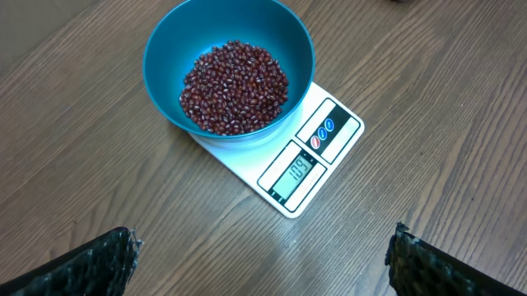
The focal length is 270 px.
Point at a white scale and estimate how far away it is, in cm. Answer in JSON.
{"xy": [286, 159], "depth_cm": 31.3}
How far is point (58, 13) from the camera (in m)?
0.400
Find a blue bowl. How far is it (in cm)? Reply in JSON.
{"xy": [206, 23], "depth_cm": 30.5}
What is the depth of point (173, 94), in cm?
29.7
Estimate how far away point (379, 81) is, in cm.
36.5
